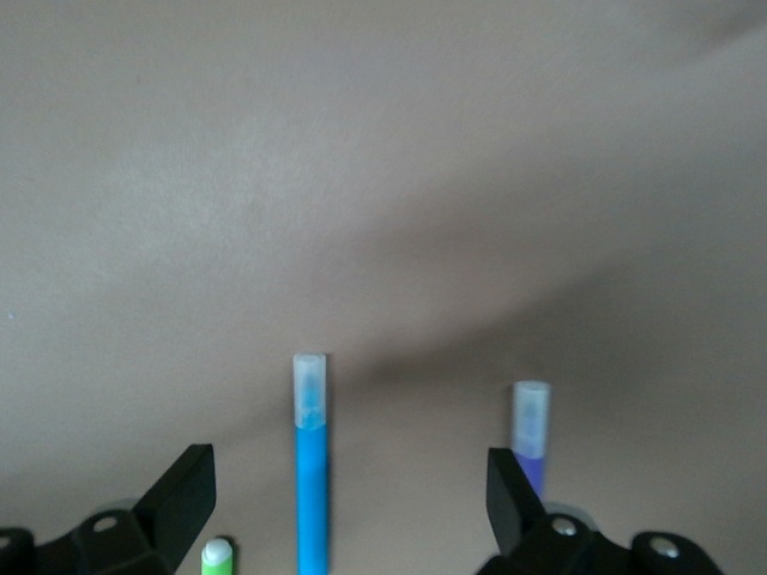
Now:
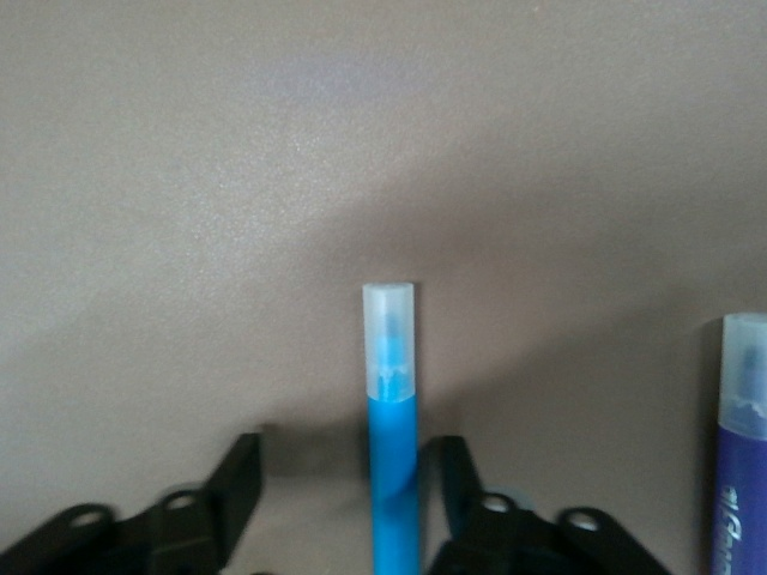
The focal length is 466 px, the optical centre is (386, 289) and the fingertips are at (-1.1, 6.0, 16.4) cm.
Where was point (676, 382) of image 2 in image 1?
[488, 422]
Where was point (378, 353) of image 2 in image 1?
[300, 399]
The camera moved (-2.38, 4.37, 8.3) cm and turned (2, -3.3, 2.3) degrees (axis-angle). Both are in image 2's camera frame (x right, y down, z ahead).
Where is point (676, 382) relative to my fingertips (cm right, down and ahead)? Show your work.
Same point in image 1: (488, 422)
Lens distortion: small
Without the rotation = (488, 422) rotated by (-2, 3.3, -2.3) degrees = (524, 437)
Parallax in x = 524 - 676 = -152 px
Pixels from centre = 524 - 386 = 138 px
Depth = (focal length * move right - pixels from centre * move ahead) / parallax = (466 * (-2.38) - 138 * 8.3) / (-152) = (-1109.08 - 1145.4) / (-152) = -2254.48 / (-152) = 14.8 cm
Right of the camera = (x - centre x) * depth / focal length = (676 - 386) * 14.8 / 466 = 9.2 cm
Down from the camera = (y - centre y) * depth / focal length = (382 - 289) * 14.8 / 466 = 3.0 cm
Offset = (right, down, depth) - fingertips = (9.2, 3.0, 14.8) - (-1.1, 6.0, 16.4) = (10.3, -3.0, -1.6) cm
Would closing now pinch that exact spot? no
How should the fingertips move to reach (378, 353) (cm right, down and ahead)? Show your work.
Same point in image 1: (300, 399)
Lens distortion: small
Without the rotation = (300, 399) rotated by (-2, 3.3, -2.3) degrees = (332, 418)
Parallax in y = 418 - 353 = 65 px
Pixels from centre = 418 - 289 = 129 px
Depth = (focal length * move down - pixels from centre * move ahead) / parallax = (466 * 4.37 - 129 * 8.3) / 65 = (2036.42 - 1070.7) / 65 = 965.72 / 65 = 14.9 cm
Right of the camera = (x - centre x) * depth / focal length = (378 - 386) * 14.9 / 466 = -0.3 cm
Down from the camera = (y - centre y) * depth / focal length = (353 - 289) * 14.9 / 466 = 2.0 cm
Offset = (right, down, depth) - fingertips = (-0.3, 2.0, 14.9) - (-1.1, 6.0, 16.4) = (0.8, -4.0, -1.5) cm
Would closing now pinch that exact spot? no
